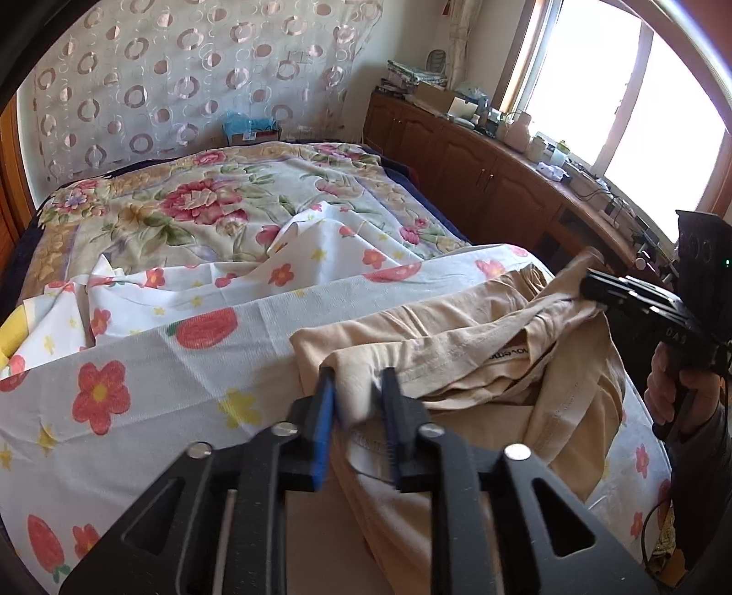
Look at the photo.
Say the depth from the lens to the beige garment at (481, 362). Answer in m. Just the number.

0.141

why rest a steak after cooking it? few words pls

so it keeps its juices

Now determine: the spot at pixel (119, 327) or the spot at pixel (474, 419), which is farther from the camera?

spot at pixel (119, 327)

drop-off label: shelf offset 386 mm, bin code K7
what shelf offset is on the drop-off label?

386 mm

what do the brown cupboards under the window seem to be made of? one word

wood

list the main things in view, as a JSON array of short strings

["beige garment", "floral sheets", "bed", "wooden cabinets", "window", "patterned curtain", "black grippers", "hand"]

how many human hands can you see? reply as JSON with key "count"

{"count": 1}

